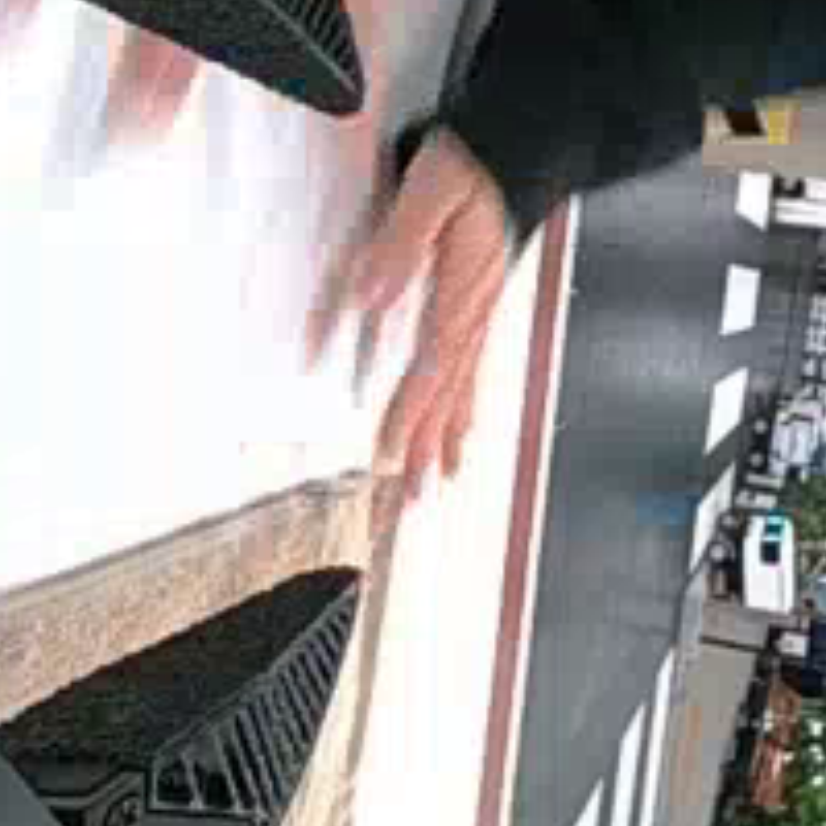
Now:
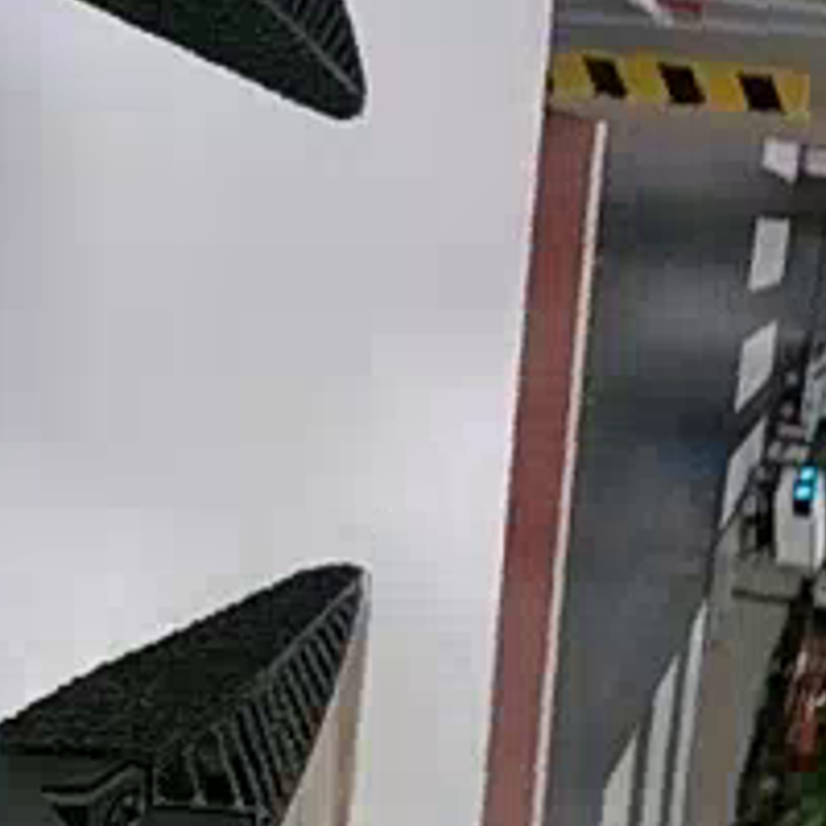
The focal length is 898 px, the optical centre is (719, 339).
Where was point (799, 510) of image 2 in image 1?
[767, 557]
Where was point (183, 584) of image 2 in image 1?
[246, 417]
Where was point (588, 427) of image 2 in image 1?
[561, 460]
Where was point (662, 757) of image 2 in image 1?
[628, 811]
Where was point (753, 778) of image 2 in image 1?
out of view
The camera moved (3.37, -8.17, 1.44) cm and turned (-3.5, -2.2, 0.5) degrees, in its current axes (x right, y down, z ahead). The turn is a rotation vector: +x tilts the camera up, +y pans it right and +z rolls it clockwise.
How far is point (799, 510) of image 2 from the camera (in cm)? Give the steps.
In image 1: (767, 557)
Lens distortion: small
Corrected for the turn = (767, 557) rotated by (3.5, 2.2, -0.5) degrees = (802, 500)
Parallax in y = 500 − 510 = -10 px
Pixels from centre = 500 − 339 = 161 px
Depth = (focal length × move down − pixels from centre × move ahead) / parallax = (898 × (-8.17) − 161 × 1.44) / (-10) = (-7336.66 − 231.84) / (-10) = -7568.5 / (-10) = 756.9 cm
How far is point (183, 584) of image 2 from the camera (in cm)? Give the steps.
In image 1: (246, 417)
Lens distortion: small
Corrected for the turn = (246, 417) rotated by (3.5, 2.2, -0.5) degrees = (291, 365)
Parallax in y = 365 − 584 = -219 px
Pixels from centre = 365 − 339 = 26 px
Depth = (focal length × move down − pixels from centre × move ahead) / parallax = (898 × (-8.17) − 26 × 1.44) / (-219) = (-7336.66 − 37.44) / (-219) = -7374.1 / (-219) = 33.7 cm
